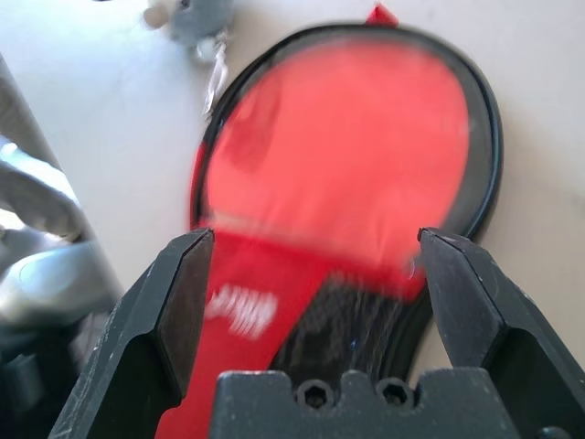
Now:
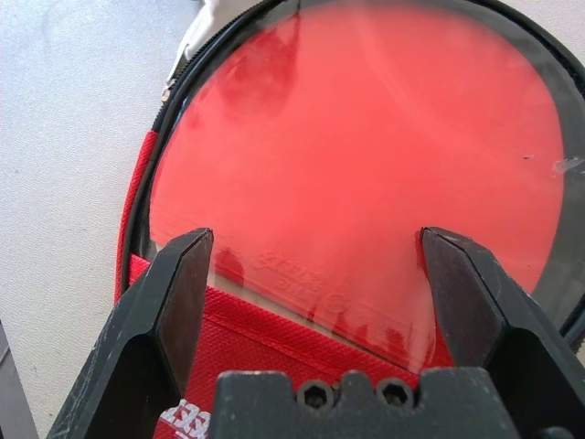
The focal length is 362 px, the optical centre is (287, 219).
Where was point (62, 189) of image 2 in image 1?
[141, 193]
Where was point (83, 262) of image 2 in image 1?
[160, 238]
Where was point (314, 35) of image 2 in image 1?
[307, 72]
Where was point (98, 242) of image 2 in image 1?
[169, 224]
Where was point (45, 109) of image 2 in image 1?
[123, 142]
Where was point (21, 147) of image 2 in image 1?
[109, 169]
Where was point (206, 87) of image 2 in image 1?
[235, 115]
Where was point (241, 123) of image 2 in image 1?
[261, 136]
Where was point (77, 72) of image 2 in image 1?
[143, 115]
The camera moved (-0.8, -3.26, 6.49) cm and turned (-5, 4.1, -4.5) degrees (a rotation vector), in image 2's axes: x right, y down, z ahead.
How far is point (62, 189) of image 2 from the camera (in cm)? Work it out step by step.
In image 1: (141, 193)
Lens distortion: small
Without the rotation = (141, 193) rotated by (5, -4.1, 4.5) degrees = (112, 147)
Shift in x = 112 - 62 = 50 px
Pixels from centre = 112 - 287 = -175 px
Depth = (focal length · move right - pixels from centre · move ahead) / shift = (362 · (-0.8) - (-175) · 6.49) / 50 = (-289.6 - (-1135.75)) / 50 = 846.15 / 50 = 16.9 cm
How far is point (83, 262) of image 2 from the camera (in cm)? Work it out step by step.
In image 1: (160, 238)
Lens distortion: small
Without the rotation = (160, 238) rotated by (5, -4.1, 4.5) degrees = (130, 195)
Shift in y = 195 - 262 = -67 px
Pixels from centre = 195 - 219 = -24 px
Depth = (focal length · move down - pixels from centre · move ahead) / shift = (362 · (-3.26) - (-24) · 6.49) / (-67) = (-1180.12 - (-155.76)) / (-67) = -1024.36 / (-67) = 15.3 cm
